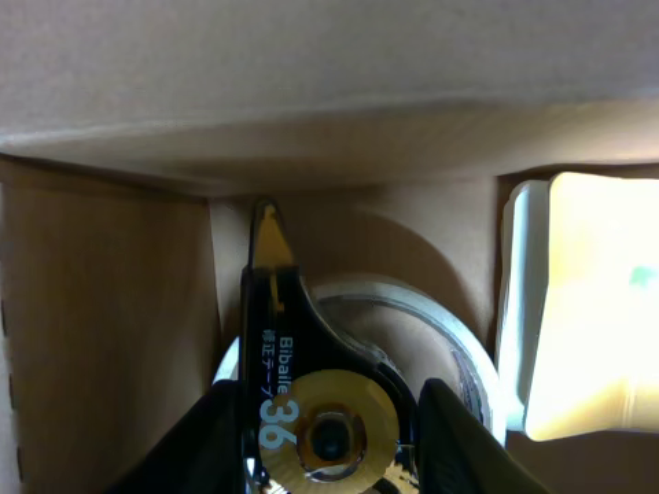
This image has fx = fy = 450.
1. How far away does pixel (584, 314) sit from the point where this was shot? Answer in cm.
Maybe 13.2 cm.
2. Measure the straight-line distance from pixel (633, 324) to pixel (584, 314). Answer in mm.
I'd say 18 mm.
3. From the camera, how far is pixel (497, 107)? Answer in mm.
61 mm or so.
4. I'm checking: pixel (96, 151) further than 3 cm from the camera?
yes
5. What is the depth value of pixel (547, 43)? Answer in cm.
It's about 5.8 cm away.
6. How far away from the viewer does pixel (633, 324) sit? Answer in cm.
Roughly 13.6 cm.
